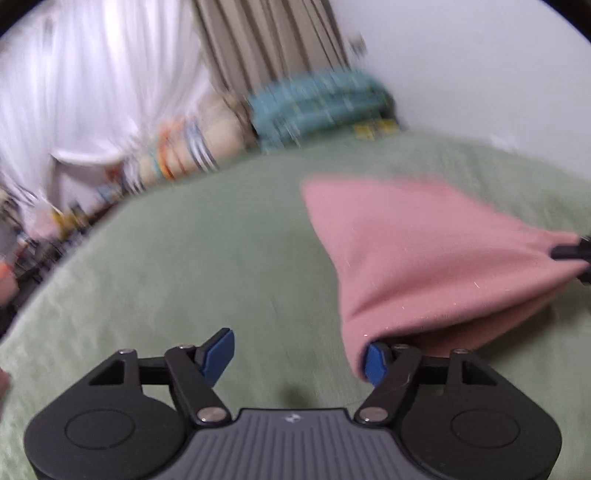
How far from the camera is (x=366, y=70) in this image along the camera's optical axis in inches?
48.59

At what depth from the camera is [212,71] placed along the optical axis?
4.214ft

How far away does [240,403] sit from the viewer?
0.174m

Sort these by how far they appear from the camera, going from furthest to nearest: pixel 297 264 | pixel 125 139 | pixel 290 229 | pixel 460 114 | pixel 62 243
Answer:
pixel 125 139, pixel 62 243, pixel 460 114, pixel 290 229, pixel 297 264

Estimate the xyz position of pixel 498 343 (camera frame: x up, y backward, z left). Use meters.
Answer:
(-0.051, -0.149, -0.143)

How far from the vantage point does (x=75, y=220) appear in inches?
43.90

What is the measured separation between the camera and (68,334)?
306mm

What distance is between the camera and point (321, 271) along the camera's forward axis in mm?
280

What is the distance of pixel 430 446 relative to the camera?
0.049 m

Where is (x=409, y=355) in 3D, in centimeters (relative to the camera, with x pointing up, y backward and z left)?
(-3.2, -9.4, -4.4)

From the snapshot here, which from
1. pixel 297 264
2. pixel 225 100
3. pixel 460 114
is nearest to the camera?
pixel 297 264

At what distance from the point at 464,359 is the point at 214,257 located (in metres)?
0.338

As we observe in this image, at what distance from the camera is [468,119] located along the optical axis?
0.698 metres

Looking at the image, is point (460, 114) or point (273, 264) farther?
point (460, 114)

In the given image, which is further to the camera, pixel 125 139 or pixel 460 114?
pixel 125 139

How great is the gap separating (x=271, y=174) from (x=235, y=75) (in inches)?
45.73

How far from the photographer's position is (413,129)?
36.49 inches

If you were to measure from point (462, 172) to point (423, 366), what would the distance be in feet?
1.579

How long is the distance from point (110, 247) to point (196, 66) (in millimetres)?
1402

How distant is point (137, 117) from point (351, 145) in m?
1.412

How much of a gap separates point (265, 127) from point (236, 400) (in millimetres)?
1326

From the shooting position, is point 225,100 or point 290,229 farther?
point 225,100

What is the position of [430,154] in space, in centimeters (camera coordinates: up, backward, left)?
(27.7, -55.7, -32.7)
